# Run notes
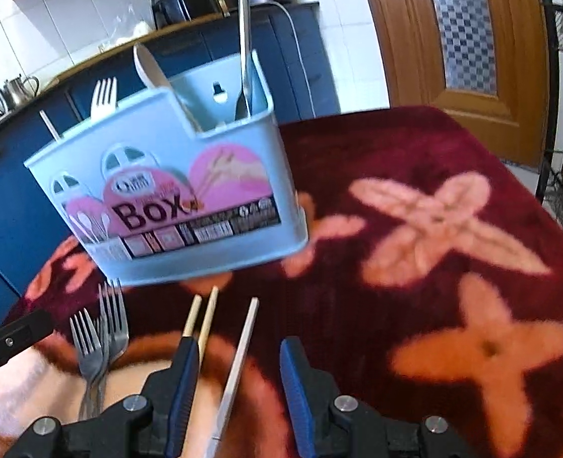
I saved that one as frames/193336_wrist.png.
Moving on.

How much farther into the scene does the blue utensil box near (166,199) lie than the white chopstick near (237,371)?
46 mm
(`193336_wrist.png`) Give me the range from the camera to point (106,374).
164 mm
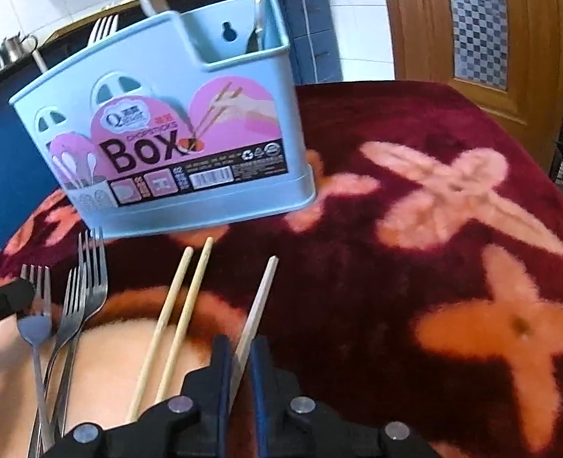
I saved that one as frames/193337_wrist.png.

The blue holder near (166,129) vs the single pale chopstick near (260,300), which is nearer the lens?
the single pale chopstick
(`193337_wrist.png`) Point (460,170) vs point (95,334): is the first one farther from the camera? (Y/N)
Y
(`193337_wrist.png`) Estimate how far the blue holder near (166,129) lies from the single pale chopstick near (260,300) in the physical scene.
110 mm
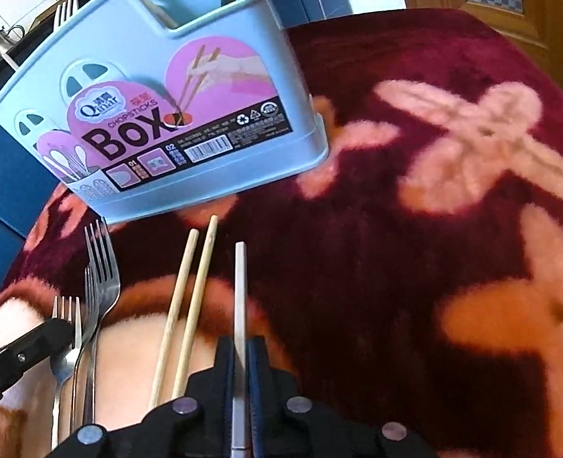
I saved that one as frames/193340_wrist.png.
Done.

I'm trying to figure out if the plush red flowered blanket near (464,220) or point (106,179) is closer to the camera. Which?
the plush red flowered blanket near (464,220)
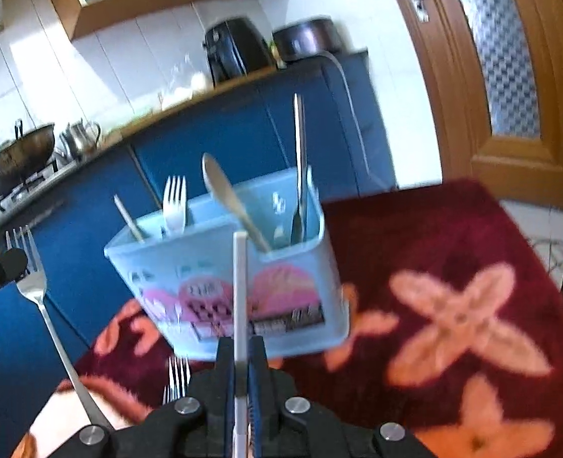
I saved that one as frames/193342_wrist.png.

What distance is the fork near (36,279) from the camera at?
156 mm
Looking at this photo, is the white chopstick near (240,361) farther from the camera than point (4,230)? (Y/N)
N
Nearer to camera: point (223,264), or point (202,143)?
point (223,264)
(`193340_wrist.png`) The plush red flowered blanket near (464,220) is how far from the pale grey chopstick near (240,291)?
108 mm
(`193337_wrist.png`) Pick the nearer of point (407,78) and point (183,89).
point (183,89)
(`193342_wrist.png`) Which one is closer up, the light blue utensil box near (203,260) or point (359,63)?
the light blue utensil box near (203,260)
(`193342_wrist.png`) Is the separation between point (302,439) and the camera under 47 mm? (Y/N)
N
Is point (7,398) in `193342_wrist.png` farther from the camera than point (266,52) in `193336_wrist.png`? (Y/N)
N
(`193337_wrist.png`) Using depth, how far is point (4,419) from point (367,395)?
197 mm
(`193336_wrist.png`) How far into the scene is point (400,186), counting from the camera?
266 mm
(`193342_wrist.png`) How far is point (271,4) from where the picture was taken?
1462 mm
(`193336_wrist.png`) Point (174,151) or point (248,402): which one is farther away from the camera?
point (174,151)
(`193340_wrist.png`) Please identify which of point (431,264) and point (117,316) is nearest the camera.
point (431,264)
